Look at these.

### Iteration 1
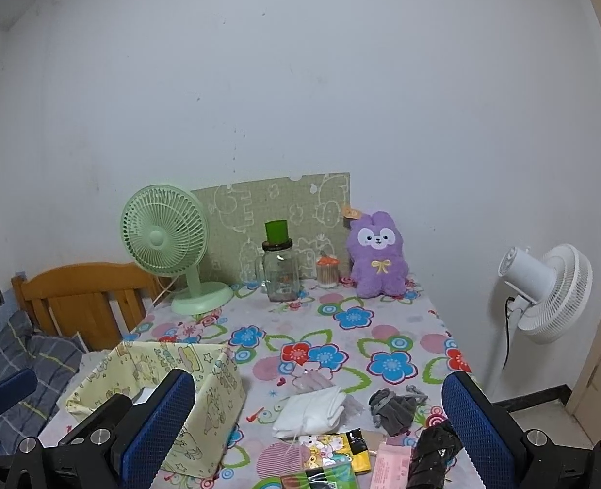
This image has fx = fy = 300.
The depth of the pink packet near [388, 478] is 0.23 m.
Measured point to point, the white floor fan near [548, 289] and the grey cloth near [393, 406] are 0.60 m apart.

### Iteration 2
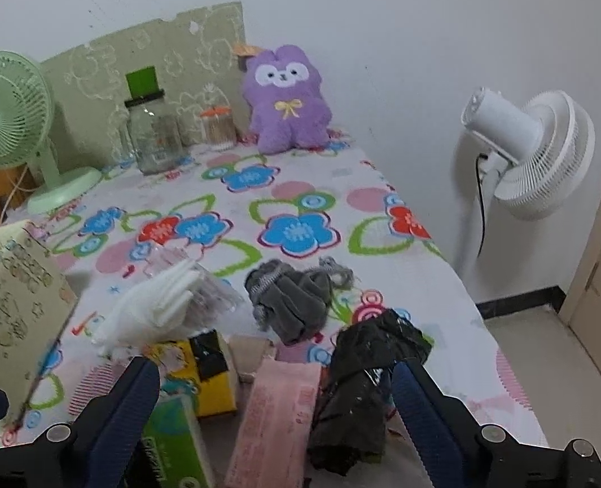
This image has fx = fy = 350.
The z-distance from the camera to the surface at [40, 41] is 0.49 m.
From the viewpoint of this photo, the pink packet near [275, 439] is 0.17 m away.
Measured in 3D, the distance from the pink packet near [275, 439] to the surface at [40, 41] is 0.83 m.
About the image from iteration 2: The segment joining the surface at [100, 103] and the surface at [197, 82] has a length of 0.21 m.
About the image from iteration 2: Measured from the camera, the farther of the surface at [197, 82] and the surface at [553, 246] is the surface at [553, 246].

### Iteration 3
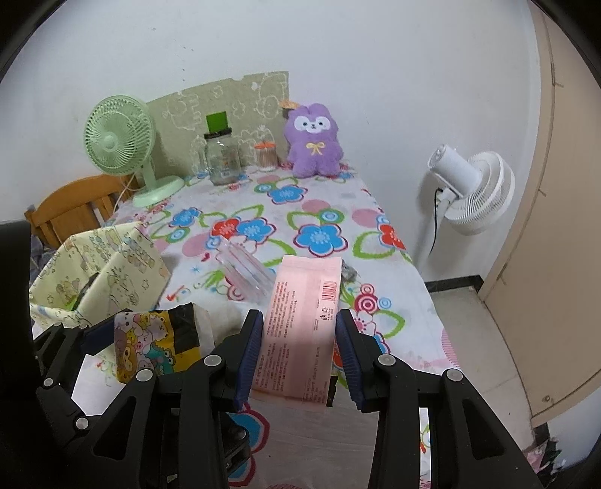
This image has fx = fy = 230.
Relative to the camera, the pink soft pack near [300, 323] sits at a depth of 0.12 m.

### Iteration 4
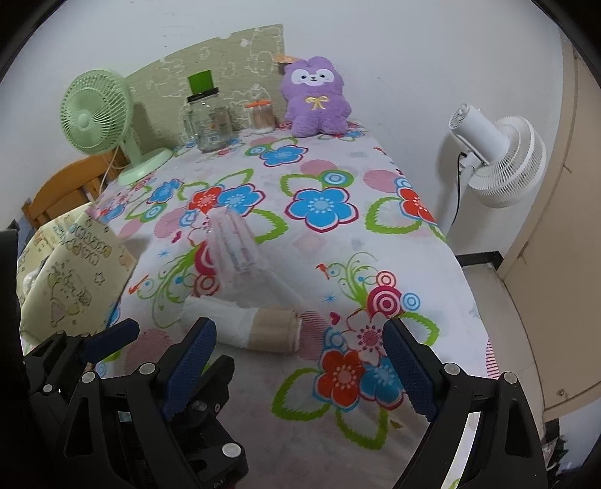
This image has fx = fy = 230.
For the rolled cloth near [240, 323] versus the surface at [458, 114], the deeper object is the surface at [458, 114].
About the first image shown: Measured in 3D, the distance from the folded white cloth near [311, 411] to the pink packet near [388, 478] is 0.12 m.
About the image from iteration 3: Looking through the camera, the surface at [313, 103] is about 0.55 m away.
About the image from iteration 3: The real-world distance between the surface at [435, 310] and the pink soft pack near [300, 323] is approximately 0.20 m.
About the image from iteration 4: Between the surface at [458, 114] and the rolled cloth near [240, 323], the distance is 0.64 m.
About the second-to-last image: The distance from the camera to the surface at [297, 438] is 0.15 m.
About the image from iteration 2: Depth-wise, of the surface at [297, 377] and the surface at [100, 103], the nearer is the surface at [297, 377].
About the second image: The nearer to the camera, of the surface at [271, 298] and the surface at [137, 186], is the surface at [271, 298].
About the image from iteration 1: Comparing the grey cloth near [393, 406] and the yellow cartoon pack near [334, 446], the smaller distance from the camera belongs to the yellow cartoon pack.
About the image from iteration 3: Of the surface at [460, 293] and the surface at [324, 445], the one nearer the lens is the surface at [324, 445].
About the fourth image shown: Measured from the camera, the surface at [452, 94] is 0.43 m away.
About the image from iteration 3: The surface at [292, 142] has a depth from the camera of 0.53 m.
